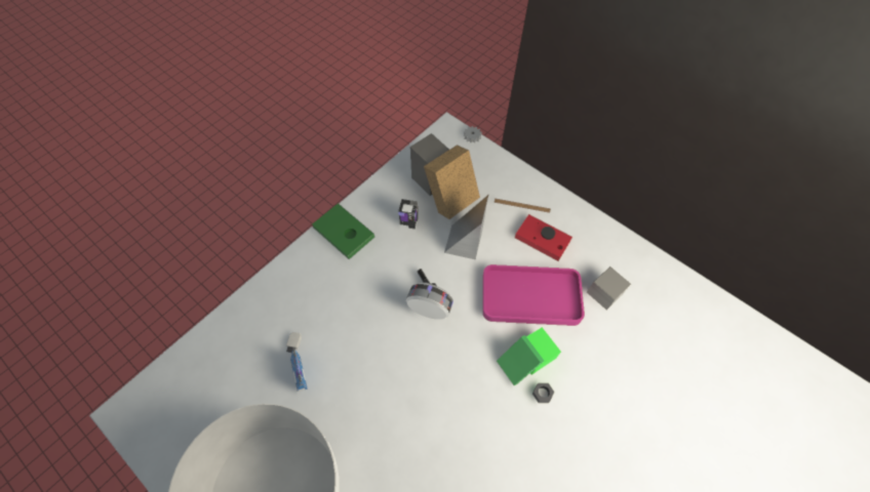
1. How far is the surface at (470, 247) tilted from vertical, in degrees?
0
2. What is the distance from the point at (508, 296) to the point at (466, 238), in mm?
144
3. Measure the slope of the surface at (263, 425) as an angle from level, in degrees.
80
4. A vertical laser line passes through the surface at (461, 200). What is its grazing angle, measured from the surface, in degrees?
23
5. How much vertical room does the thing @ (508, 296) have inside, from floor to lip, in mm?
18
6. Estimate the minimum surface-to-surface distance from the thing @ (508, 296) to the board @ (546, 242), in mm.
25
